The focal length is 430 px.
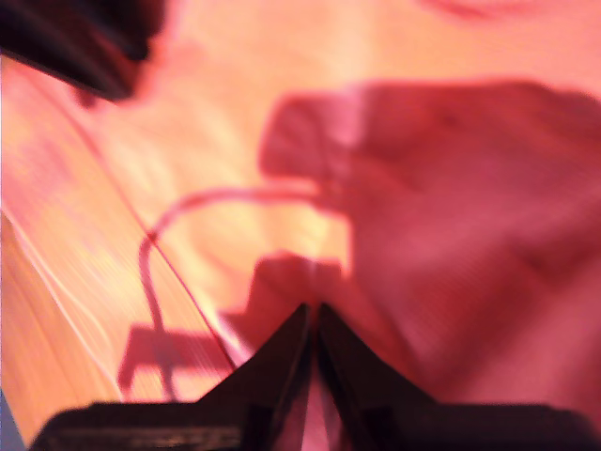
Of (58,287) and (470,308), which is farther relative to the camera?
(58,287)

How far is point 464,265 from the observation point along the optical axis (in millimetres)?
121

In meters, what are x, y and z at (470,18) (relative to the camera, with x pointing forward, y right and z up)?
(0.125, 0.048, 0.061)

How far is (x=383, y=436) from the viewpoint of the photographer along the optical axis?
6.1 cm

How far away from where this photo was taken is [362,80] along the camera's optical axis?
0.446 feet

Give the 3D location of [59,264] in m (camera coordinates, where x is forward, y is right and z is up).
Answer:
(0.176, -0.101, -0.016)

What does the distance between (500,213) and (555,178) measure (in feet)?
0.05

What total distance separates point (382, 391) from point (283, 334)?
3.3cm

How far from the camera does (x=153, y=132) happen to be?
0.533ft

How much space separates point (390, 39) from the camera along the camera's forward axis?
0.438 feet

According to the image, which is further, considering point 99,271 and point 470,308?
point 99,271

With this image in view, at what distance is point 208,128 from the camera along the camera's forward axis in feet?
0.51

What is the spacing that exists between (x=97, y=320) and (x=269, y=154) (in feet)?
0.31

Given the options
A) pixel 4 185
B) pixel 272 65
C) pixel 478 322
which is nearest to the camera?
pixel 478 322

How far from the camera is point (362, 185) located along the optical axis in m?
0.13

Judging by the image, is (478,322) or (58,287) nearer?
(478,322)

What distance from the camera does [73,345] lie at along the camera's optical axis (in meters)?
0.17

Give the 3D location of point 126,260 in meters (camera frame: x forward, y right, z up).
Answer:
(0.164, -0.069, -0.014)

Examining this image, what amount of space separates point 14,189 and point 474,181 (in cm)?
18.5

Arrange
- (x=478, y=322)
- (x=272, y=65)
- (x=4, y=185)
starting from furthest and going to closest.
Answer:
(x=4, y=185) → (x=272, y=65) → (x=478, y=322)

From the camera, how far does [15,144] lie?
0.19 metres

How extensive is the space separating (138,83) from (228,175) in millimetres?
55

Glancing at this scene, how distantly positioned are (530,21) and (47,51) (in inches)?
6.11
